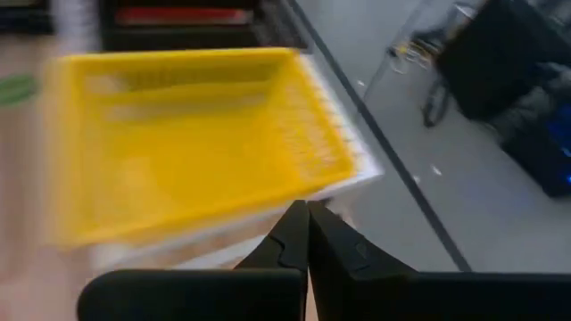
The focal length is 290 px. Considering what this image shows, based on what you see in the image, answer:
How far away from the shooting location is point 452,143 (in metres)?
1.857

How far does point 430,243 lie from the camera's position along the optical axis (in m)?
1.419

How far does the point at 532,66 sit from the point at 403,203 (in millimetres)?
1146

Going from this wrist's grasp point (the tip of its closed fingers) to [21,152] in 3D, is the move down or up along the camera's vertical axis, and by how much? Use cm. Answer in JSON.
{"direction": "up", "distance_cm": 2.9}

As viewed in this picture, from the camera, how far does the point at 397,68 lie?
2128mm

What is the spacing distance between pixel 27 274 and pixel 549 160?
2.497 meters

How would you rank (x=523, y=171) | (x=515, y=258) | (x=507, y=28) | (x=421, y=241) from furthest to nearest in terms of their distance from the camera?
(x=523, y=171) → (x=507, y=28) → (x=515, y=258) → (x=421, y=241)

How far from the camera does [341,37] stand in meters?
2.129

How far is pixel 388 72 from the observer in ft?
6.800

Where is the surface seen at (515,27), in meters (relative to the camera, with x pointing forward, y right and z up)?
(1.722, 1.400, 0.819)

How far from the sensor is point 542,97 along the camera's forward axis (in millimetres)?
1926

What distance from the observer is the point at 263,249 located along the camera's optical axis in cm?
6.8

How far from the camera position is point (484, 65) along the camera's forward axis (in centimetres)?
189.7

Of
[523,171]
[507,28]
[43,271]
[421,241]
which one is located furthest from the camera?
[523,171]

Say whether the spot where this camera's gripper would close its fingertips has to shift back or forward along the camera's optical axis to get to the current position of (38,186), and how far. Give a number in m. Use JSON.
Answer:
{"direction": "forward", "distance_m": 0.188}

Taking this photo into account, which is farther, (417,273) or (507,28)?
(507,28)

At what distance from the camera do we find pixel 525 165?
6.370 feet

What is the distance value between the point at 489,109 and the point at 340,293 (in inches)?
96.40

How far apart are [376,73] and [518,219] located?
1.251 metres

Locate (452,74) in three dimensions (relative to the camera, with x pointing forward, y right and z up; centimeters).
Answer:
(210.7, 124.9, 65.1)

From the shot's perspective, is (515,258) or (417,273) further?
(515,258)

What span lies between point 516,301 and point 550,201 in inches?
96.63

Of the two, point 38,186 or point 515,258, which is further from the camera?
point 515,258

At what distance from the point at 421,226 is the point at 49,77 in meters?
1.545

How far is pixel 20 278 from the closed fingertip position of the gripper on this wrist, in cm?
29.8

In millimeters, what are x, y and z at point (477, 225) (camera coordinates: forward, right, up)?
(1563, 1064, -340)

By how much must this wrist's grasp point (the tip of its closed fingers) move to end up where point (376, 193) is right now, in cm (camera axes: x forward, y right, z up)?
(137.5, 46.8, -13.6)
